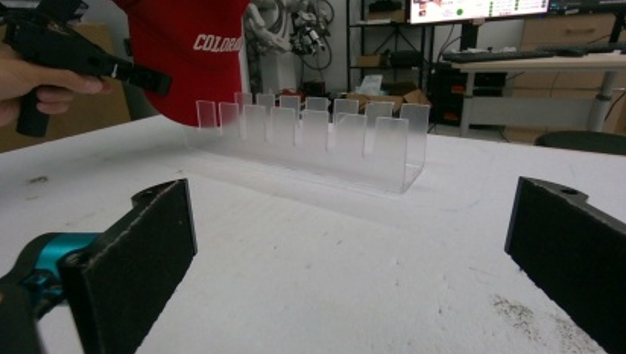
How far is the rack at <319, 140> from me, looking through this camera?
[a] 120.5 centimetres [b] 49.6 centimetres [c] 31.8 centimetres [d] 77.3 centimetres
c
Is the cap at <190, 47> nearer than 20 centimetres to the camera or not?
[a] Yes [b] No
b
Estimate the true distance between the rack at <319, 140> and the cap at <190, 47>.
[a] 9.6 centimetres [b] 19.3 centimetres [c] 4.7 centimetres
b
